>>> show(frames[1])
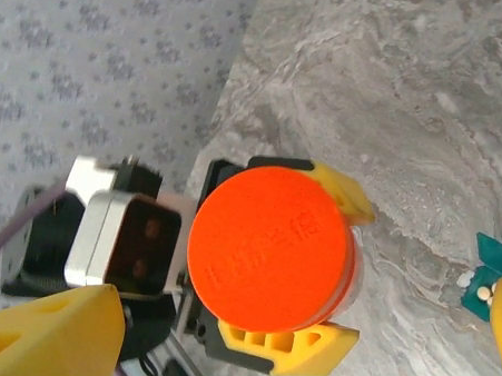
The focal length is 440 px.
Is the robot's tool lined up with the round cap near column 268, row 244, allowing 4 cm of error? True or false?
true
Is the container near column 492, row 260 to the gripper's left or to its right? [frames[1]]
right
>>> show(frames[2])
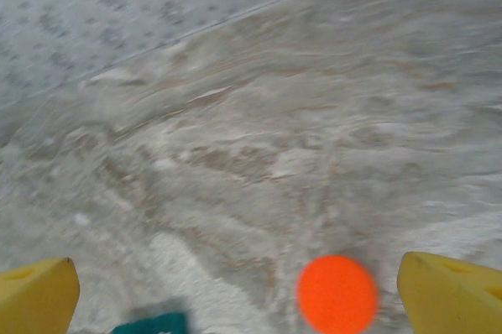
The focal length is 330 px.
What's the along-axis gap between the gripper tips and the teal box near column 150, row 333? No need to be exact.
roughly 16 cm
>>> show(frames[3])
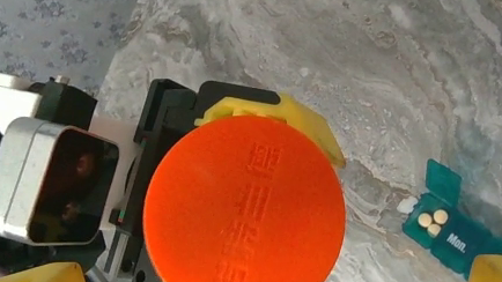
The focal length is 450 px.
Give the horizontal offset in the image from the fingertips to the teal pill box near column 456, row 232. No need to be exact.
right by 14 cm
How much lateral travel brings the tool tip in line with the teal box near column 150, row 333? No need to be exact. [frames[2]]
left by 9 cm
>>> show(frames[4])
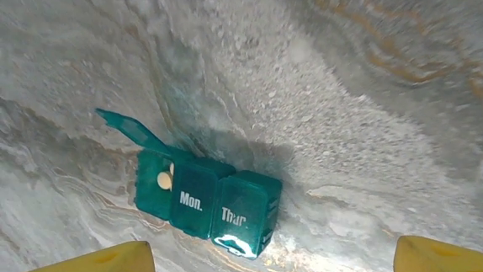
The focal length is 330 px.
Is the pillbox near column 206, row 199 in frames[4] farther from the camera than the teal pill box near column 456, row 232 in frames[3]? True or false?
false
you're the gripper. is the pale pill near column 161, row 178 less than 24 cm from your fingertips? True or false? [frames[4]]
true
